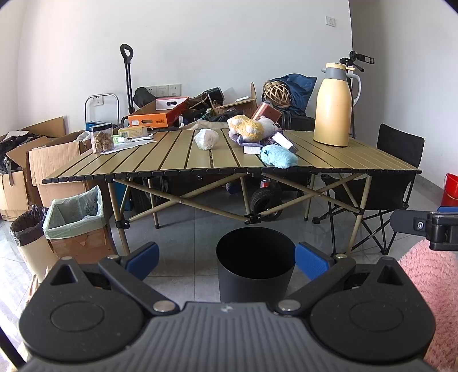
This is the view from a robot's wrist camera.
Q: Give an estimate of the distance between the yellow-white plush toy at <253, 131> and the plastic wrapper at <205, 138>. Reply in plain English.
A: Going straight from the yellow-white plush toy at <253, 131> to the plastic wrapper at <205, 138> covers 13.4 cm.
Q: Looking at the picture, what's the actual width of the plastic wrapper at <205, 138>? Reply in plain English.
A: Width-wise, the plastic wrapper at <205, 138> comes in at 6.4 cm.
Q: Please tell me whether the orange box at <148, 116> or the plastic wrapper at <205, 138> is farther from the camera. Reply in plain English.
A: Of the orange box at <148, 116> and the plastic wrapper at <205, 138>, the camera is farther from the orange box.
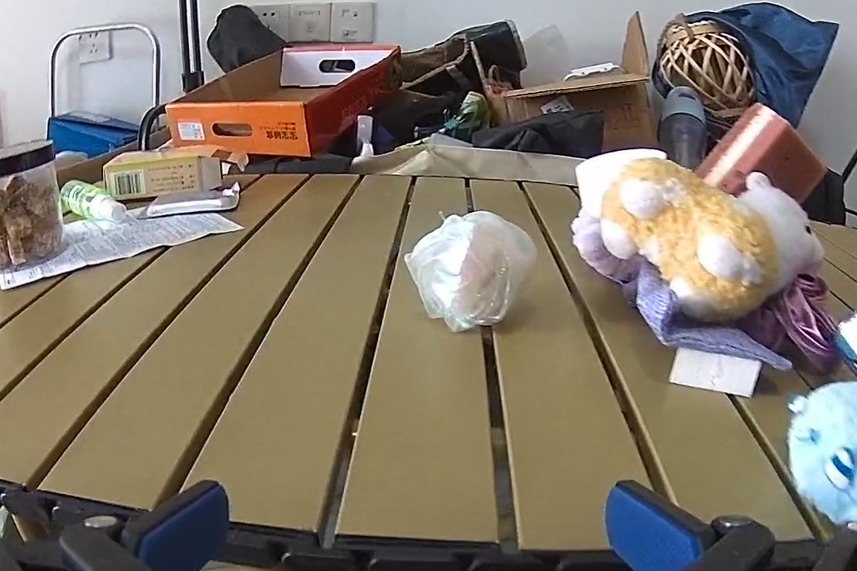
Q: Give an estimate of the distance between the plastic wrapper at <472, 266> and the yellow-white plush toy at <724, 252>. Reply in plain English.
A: Going straight from the plastic wrapper at <472, 266> to the yellow-white plush toy at <724, 252> covers 12.5 cm.
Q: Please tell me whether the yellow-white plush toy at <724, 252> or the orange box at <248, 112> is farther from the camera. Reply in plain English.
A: Of the yellow-white plush toy at <724, 252> and the orange box at <248, 112>, the camera is farther from the orange box.
